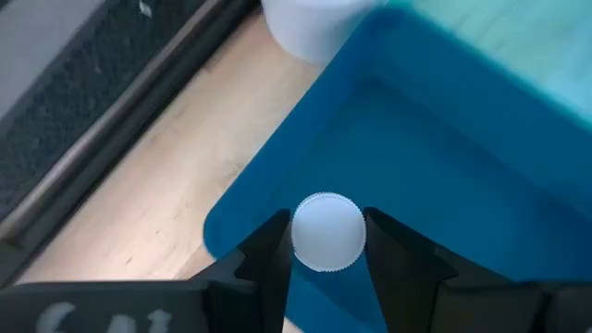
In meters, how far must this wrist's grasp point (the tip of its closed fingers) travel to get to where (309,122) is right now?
0.11

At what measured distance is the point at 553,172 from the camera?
206 millimetres

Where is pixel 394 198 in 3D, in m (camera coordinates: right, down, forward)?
(0.074, 0.022, 0.233)

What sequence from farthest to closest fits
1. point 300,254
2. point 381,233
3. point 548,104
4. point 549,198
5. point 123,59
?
point 123,59 > point 549,198 > point 548,104 > point 300,254 > point 381,233

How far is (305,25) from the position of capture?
20.5 cm

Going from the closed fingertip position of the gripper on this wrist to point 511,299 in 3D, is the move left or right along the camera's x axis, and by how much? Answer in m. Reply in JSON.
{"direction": "right", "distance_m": 0.018}

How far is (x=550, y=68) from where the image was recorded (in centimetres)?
24.0

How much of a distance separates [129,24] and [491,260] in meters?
0.35

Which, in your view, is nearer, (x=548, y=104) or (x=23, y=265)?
(x=548, y=104)

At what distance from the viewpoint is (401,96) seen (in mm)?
242

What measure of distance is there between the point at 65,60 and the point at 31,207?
128 millimetres

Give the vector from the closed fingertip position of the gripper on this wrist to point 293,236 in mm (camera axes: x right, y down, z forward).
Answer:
(-12, 5, 0)

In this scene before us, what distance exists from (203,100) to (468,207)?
0.762ft

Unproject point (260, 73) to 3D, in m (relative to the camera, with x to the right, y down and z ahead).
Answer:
(-0.033, -0.082, 0.255)

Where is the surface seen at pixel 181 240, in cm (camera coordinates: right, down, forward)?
(-9.5, 5.7, 24.2)

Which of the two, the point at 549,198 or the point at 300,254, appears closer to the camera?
the point at 300,254

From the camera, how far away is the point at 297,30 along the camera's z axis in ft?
0.71

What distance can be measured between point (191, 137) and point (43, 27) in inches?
6.72

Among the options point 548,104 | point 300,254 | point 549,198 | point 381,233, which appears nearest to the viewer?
point 381,233

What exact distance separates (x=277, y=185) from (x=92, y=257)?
165 mm

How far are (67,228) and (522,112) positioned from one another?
35.1 centimetres

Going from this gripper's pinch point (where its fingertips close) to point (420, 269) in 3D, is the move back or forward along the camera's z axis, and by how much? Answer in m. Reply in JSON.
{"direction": "back", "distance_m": 0.046}

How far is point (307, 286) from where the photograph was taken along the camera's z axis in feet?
0.75

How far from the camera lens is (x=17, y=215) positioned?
0.24 metres

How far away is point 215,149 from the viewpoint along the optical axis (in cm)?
25.0

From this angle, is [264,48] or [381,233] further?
[264,48]

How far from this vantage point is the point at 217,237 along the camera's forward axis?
176 millimetres
